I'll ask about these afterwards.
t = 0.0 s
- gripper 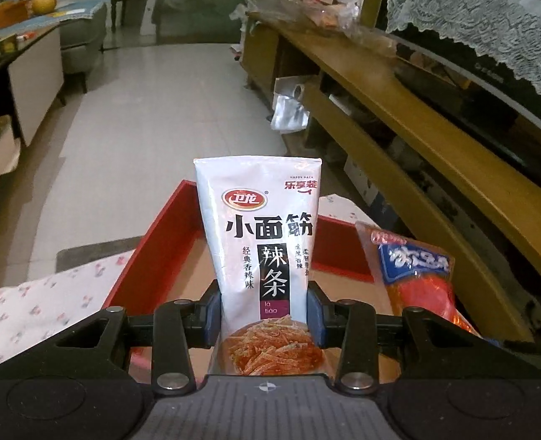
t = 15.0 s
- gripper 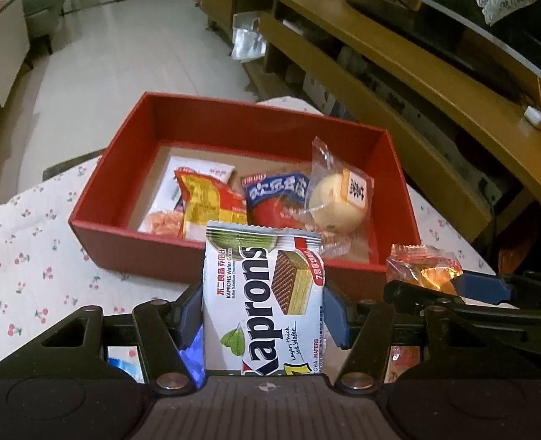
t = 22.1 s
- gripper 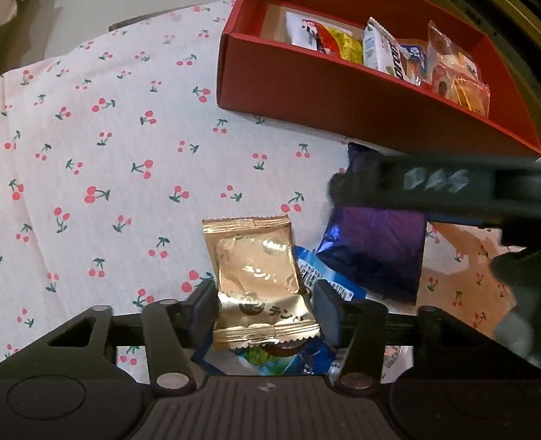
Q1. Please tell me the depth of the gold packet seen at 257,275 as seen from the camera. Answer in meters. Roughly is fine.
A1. 0.15 m.

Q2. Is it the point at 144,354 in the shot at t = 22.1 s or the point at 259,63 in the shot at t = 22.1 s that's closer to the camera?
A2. Going with the point at 144,354 in the shot at t = 22.1 s.

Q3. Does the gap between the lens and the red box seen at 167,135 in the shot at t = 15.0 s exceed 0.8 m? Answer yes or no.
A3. No.

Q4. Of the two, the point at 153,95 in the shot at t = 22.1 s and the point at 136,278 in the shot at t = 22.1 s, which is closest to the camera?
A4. Closer: the point at 136,278 in the shot at t = 22.1 s

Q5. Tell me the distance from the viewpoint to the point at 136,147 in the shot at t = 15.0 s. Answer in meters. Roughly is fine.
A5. I'd say 0.31 m.

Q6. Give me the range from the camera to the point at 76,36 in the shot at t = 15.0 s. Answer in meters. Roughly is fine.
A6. 1.27 m from the camera.

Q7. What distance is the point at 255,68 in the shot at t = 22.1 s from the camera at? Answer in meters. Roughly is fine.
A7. That's 0.18 m.

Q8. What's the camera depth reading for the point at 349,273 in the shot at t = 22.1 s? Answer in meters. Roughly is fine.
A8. The point at 349,273 in the shot at t = 22.1 s sits about 0.19 m away.

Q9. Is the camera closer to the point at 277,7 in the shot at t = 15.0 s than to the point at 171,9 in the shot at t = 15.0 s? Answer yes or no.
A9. Yes.

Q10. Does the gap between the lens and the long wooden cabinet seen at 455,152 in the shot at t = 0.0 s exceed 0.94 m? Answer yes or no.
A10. No.

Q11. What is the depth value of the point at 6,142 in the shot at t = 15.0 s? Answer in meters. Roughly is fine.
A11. Roughly 0.71 m.

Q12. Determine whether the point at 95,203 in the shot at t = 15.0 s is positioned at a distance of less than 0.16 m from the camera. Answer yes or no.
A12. No.

